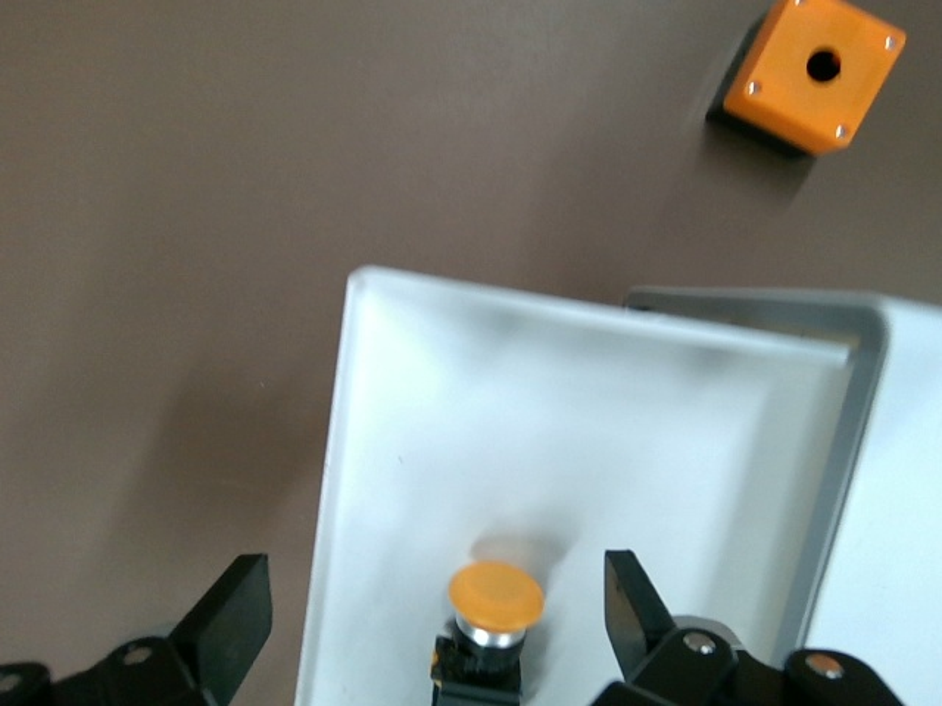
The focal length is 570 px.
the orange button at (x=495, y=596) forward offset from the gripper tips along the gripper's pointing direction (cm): 5.6
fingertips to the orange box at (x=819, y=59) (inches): 15.4
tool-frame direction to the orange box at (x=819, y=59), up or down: up
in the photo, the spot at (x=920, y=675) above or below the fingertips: below
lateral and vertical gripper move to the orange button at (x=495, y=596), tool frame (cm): right 2.0 / down 4.2
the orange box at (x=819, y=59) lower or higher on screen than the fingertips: higher
